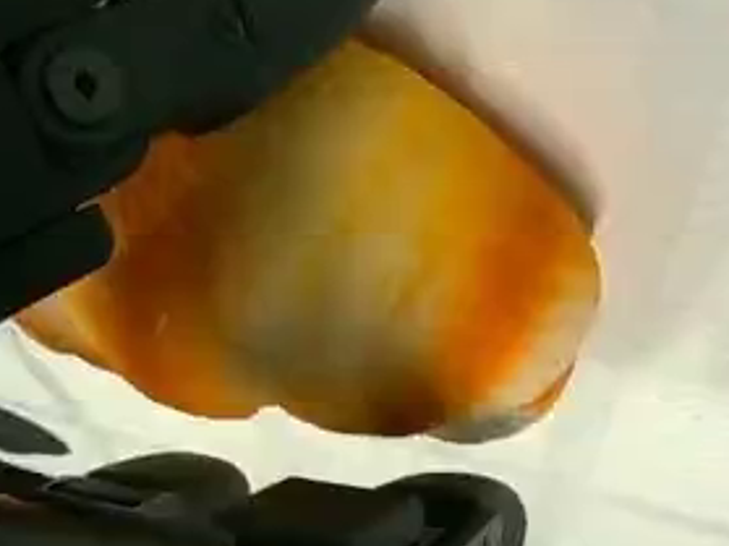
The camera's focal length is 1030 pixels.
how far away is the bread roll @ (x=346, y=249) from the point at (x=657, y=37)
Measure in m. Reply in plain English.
From the point at (x=657, y=37) to the bread roll @ (x=346, y=249) it is 0.045 m.
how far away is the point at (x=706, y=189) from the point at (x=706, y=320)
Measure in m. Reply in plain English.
From the point at (x=706, y=320) to the point at (x=706, y=189) it is 0.037 m.
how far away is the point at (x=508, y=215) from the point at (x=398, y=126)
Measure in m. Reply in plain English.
From the point at (x=398, y=126) to the point at (x=508, y=215) it is 0.020 m.
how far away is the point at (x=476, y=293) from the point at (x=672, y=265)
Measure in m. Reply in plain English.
From the point at (x=672, y=265) to the point at (x=476, y=293) it is 0.043 m.
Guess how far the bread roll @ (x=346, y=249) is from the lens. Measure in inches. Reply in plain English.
The bread roll @ (x=346, y=249) appears at a camera distance of 5.1 in.
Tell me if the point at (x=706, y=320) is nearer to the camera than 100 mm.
No.
